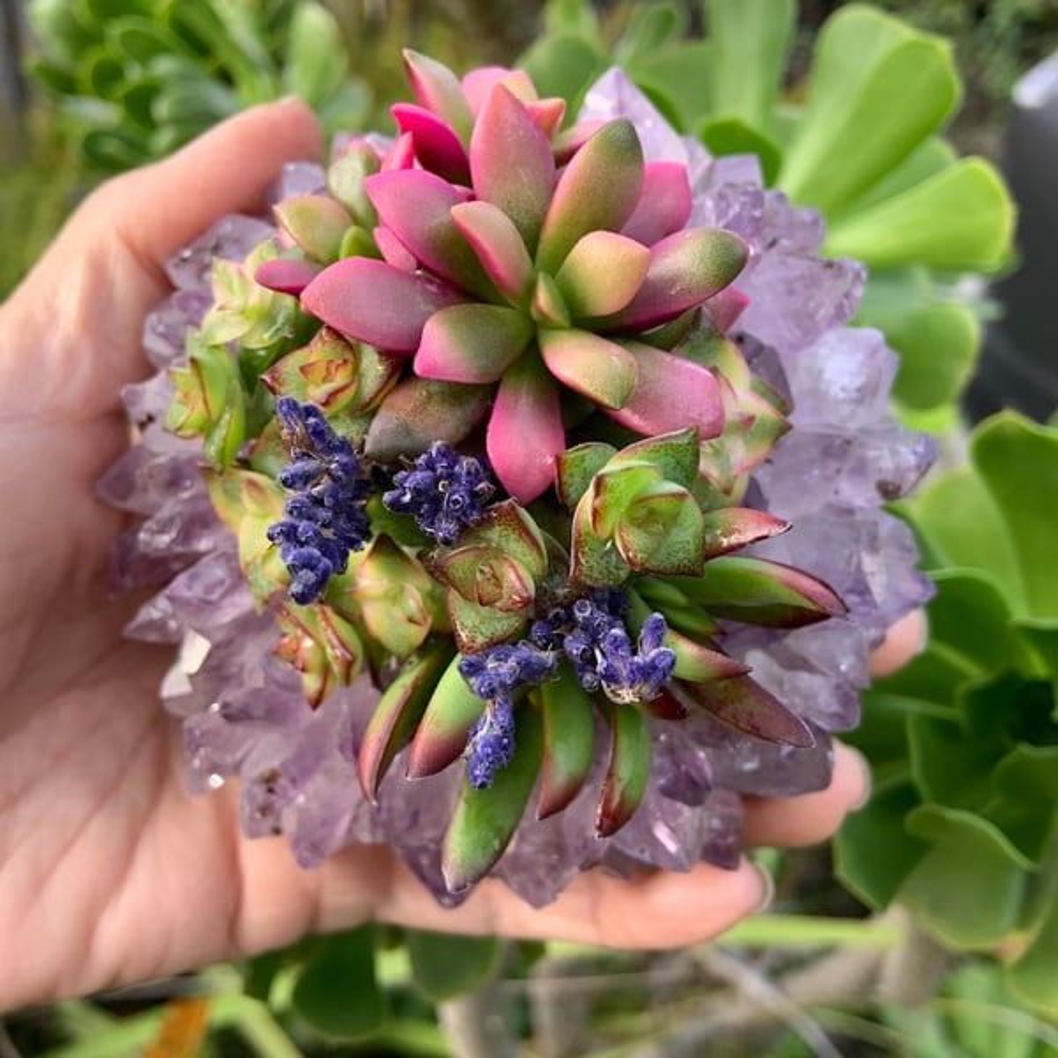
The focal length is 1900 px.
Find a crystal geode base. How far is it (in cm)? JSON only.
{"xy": [693, 750], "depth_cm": 29.0}
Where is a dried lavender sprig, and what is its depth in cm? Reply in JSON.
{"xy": [318, 501], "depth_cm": 26.1}
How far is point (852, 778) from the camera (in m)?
0.335
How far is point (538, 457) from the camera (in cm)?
26.4
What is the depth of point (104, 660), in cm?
36.8
